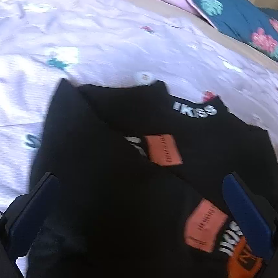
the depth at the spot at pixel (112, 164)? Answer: 21 cm
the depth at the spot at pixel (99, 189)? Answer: 19 cm
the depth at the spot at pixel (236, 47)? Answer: 78 cm
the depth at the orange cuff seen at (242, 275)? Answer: 18 cm
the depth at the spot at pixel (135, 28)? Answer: 45 cm
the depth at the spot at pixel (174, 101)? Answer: 33 cm
